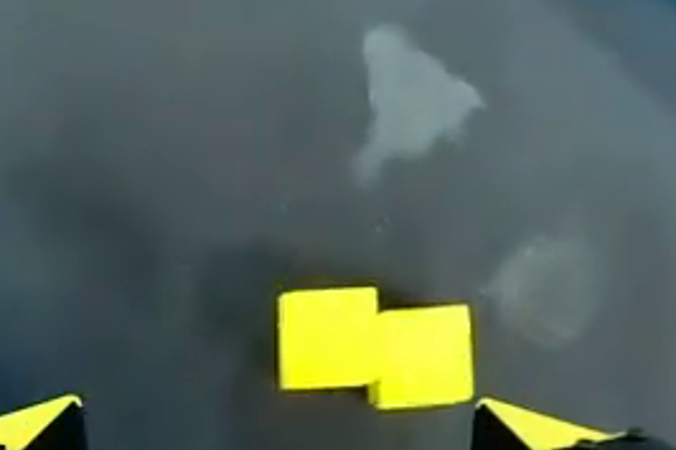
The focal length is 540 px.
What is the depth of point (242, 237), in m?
0.205
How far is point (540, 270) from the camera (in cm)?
19.5
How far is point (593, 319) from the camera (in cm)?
18.8
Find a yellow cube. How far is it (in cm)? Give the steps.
Position in the image: (329, 326)
Edges: (327, 291), (327, 387)
Size in the image = 387 − 291 = 96 px
Physical size ≈ 3.1 cm
Depth = focal length × physical size ÷ size in the image = 540 × 3.1 ÷ 96 = 17.4 cm
